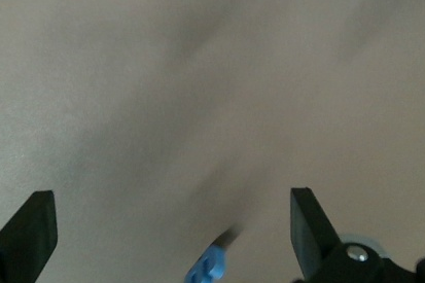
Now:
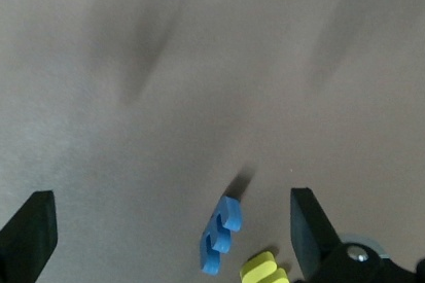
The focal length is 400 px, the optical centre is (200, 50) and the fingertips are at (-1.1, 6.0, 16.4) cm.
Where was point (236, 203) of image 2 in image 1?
[222, 253]
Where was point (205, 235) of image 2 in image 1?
[191, 273]
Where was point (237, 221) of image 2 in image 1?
[220, 270]
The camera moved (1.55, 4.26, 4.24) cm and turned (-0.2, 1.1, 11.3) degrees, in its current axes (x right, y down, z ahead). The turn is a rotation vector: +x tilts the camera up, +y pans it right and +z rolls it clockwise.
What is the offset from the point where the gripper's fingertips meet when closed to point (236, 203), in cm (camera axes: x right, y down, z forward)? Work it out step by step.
Same point in image 1: (222, 253)
Lens distortion: small
Without the rotation = (222, 253) rotated by (0.2, -1.1, -11.3) degrees = (253, 243)
Disparity in y = 243 − 203 = 40 px
Pixels from centre = 243 − 50 = 193 px
Depth = (focal length × move down − pixels from centre × move ahead) ÷ disparity = (400 × 4.26 − 193 × 4.24) ÷ 40 = (1704 − 818.32) ÷ 40 = 885.68 ÷ 40 = 22.1 cm
Right of the camera = (x − centre x) × depth ÷ focal length = (236 − 200) × 22.1 ÷ 400 = 2.0 cm
Down from the camera = (y − centre y) × depth ÷ focal length = (203 − 50) × 22.1 ÷ 400 = 8.5 cm
Offset = (right, down, depth) − fingertips = (2.0, 8.5, 22.1) − (-1.1, 6.0, 16.4) = (3.1, 2.5, 5.7) cm
Between the fingers? no
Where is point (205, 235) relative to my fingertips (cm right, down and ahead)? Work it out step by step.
Same point in image 1: (191, 273)
Lens distortion: small
Without the rotation = (191, 273) rotated by (0.2, -1.1, -11.3) degrees = (227, 269)
Disparity in y = 269 − 235 = 34 px
Pixels from centre = 269 − 50 = 219 px
Depth = (focal length × move down − pixels from centre × move ahead) ÷ disparity = (400 × 4.26 − 219 × 4.24) ÷ 34 = (1704 − 928.56) ÷ 34 = 775.44 ÷ 34 = 22.8 cm
Right of the camera = (x − centre x) × depth ÷ focal length = (205 − 200) × 22.8 ÷ 400 = 0.3 cm
Down from the camera = (y − centre y) × depth ÷ focal length = (235 − 50) × 22.8 ÷ 400 = 10.5 cm
Offset = (right, down, depth) − fingertips = (0.3, 10.5, 22.8) − (-1.1, 6.0, 16.4) = (1.4, 4.5, 6.4) cm
Between the fingers? no
